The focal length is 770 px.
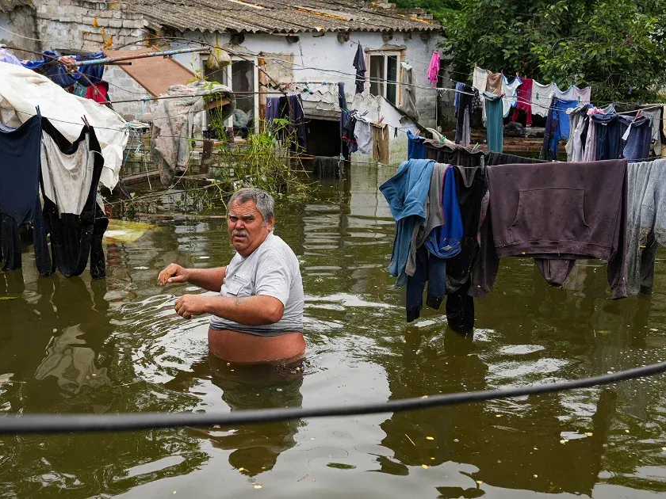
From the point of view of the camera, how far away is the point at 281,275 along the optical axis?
506cm

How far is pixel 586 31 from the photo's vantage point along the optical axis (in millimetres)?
16177

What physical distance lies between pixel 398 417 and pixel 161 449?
5.17 ft

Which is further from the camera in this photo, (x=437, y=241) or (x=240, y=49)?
(x=240, y=49)

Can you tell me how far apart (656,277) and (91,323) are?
5.94 meters

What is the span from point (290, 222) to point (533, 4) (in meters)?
9.55

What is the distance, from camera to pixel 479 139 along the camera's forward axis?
18399 mm

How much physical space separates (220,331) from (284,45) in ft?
40.7

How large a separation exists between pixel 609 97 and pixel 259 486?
13968mm

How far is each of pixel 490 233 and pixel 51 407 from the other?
135 inches

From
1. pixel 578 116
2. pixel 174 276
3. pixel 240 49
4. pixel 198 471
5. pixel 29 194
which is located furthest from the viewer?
pixel 240 49

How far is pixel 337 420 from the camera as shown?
16.7 ft

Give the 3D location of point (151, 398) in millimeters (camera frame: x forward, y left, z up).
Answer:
(5397, 1268, -1036)

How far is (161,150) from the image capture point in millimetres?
11271

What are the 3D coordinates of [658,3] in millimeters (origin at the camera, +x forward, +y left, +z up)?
(16267, -6847, 5179)

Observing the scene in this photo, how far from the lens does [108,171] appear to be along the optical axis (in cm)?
895

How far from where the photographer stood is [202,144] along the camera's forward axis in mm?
13036

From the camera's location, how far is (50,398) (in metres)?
5.43

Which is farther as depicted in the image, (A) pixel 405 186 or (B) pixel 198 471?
(A) pixel 405 186

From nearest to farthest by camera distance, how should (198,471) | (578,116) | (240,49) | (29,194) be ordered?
(198,471) → (29,194) → (578,116) → (240,49)

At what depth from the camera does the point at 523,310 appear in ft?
24.6

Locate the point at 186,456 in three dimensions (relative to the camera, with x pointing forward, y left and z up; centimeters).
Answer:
(457, 86, -122)

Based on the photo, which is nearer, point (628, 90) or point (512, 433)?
point (512, 433)
